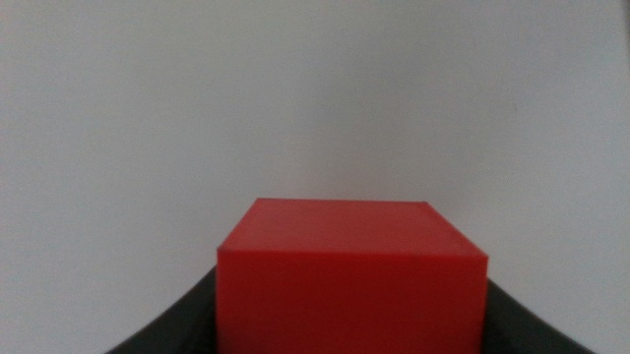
(1) Where along the depth axis is the spot at pixel (219, 256), counting from the camera? No need to be exact. Answer in a sentence.
Solution: In this image, the depth of the spot at pixel (219, 256) is roughly 89 millimetres.
(2) Where along the depth axis is the red cube seen at (351, 275), counting from the camera? No need to be exact. Answer in a sentence.
Solution: In this image, the depth of the red cube seen at (351, 275) is roughly 90 millimetres.
(3) Where along the depth axis is the spot at pixel (451, 25), counting from the camera? No need to be exact. Answer in a sentence.
Solution: In this image, the depth of the spot at pixel (451, 25) is roughly 169 millimetres.
(4) Where along the depth axis is the spot at pixel (113, 15), counting from the camera? No need to be exact. Answer in a sentence.
Solution: In this image, the depth of the spot at pixel (113, 15) is roughly 161 millimetres.
